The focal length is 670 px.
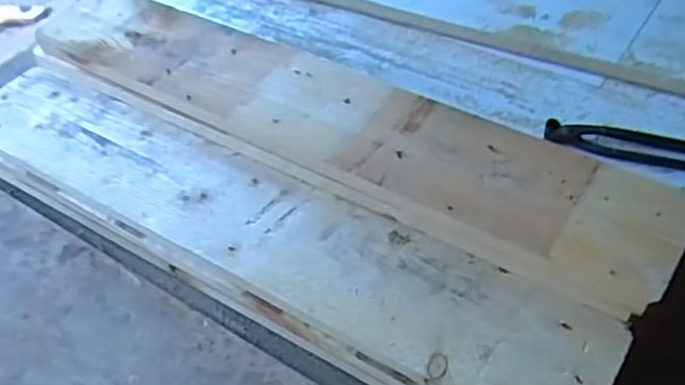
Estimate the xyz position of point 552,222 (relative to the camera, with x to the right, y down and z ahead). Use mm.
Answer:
(186, 27, 583)

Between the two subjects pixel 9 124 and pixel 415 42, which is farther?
pixel 415 42

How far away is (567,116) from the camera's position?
85.4 cm

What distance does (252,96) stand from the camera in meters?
0.76

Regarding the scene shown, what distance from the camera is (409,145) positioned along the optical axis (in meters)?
0.67

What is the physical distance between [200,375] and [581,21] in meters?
0.75

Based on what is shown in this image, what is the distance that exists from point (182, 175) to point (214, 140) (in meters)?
0.06

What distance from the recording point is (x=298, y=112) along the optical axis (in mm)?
732

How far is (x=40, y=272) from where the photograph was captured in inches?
30.31

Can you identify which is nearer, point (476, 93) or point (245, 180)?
point (245, 180)

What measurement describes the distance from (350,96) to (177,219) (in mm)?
227

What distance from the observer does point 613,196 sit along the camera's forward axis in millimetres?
601

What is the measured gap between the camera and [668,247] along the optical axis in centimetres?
55.8

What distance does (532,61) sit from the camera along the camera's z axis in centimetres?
94.0

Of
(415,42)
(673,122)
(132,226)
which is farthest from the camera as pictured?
(415,42)

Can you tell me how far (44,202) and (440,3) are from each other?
65.5cm

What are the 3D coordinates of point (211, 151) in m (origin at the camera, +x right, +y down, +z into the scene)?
(-0.147, -0.046, 0.770)

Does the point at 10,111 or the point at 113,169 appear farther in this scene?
the point at 10,111

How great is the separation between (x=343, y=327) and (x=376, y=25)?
0.60m

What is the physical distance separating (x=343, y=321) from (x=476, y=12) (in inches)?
24.92

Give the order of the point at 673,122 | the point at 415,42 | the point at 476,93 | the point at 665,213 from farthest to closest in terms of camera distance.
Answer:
the point at 415,42
the point at 476,93
the point at 673,122
the point at 665,213

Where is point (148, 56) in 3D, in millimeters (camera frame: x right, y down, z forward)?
(-236, -165, 838)

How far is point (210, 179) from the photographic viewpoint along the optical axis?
74.2 cm
